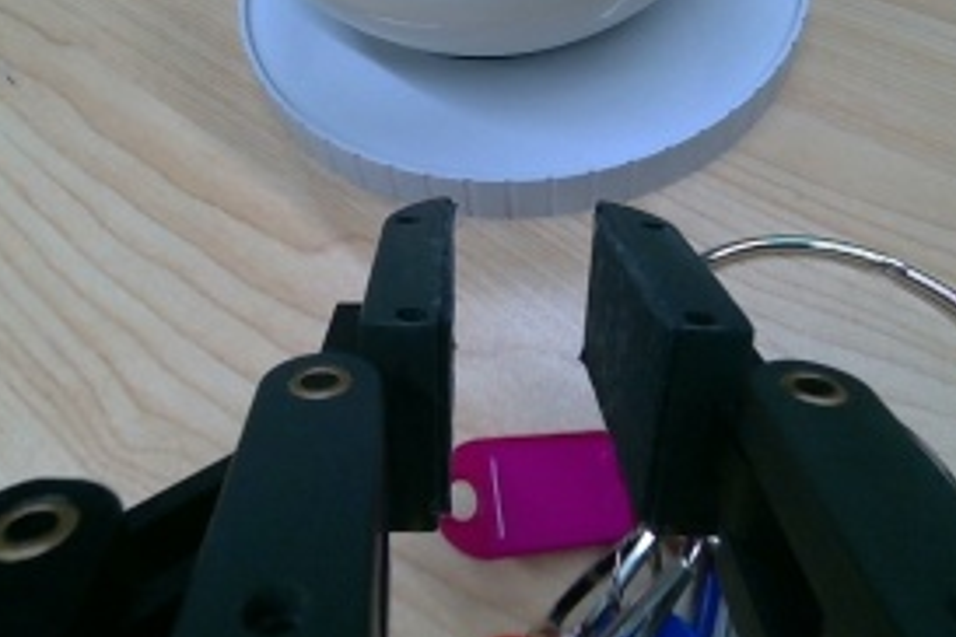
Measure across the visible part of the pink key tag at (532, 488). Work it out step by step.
Physical size ≈ 2.1 cm
Edges: (526, 437), (540, 552)
Size in the image = √((540 − 526)² + (552 − 437)²) = 116 px
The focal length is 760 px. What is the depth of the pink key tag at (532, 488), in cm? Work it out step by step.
Depth = focal length × physical size ÷ size in the image = 760 × 2.1 ÷ 116 = 13.8 cm
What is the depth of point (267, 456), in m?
0.06
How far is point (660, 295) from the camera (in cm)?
8.1
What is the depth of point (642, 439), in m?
0.08
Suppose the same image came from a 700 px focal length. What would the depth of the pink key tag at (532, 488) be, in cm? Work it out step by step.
Depth = focal length × physical size ÷ size in the image = 700 × 2.1 ÷ 116 = 12.7 cm
